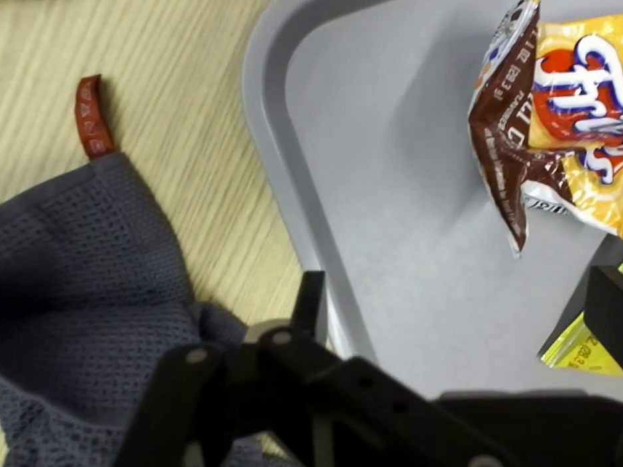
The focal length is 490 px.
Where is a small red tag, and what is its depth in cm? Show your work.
Position in the image: (95, 136)
Opposite edges: (84, 78), (100, 156)
Span in the image = sqrt((100 - 84)^2 + (156 - 78)^2) = 80 px
Real span ≈ 3.7 cm
Distance = focal length * real span / span in the image = 490 * 3.7 / 80 = 22.7 cm
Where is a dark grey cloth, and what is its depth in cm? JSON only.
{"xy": [68, 305], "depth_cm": 24.4}
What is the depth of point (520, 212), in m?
0.245
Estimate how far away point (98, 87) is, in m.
0.237
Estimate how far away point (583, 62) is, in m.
0.250
